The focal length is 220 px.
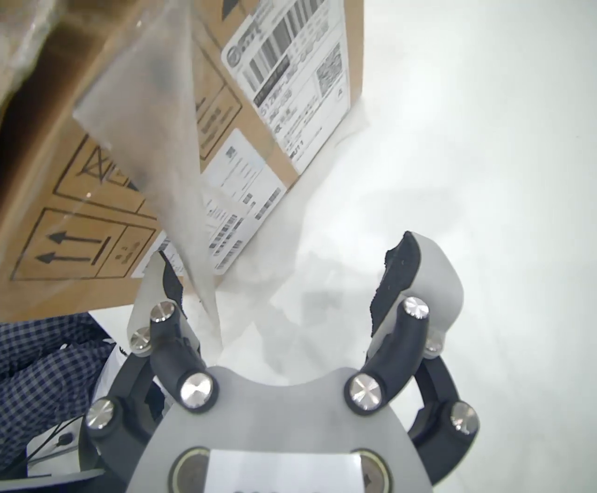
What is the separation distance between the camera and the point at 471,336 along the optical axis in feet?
0.501

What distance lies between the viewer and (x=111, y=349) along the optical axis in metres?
0.596

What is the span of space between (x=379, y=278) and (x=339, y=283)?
0.033m

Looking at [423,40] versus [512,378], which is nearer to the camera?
[512,378]

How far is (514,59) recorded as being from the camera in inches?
6.39

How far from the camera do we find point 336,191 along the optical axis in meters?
0.197

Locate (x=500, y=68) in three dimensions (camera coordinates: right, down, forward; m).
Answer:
(0.178, -0.146, 0.165)

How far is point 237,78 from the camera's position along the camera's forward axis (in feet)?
0.336

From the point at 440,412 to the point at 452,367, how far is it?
124 millimetres

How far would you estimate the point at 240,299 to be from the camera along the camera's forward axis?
0.214 metres

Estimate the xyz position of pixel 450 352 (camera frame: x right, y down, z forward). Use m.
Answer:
(0.118, 0.083, 0.156)

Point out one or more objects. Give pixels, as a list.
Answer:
- white shipping labels (288, 70)

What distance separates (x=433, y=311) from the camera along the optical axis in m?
0.075

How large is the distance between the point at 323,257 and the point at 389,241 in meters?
0.056

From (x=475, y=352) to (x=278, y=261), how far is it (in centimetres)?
16.7

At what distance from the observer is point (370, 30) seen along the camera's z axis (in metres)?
0.204

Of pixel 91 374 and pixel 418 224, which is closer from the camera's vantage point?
pixel 418 224

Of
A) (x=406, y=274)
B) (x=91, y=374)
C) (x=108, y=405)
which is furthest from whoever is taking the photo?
(x=91, y=374)
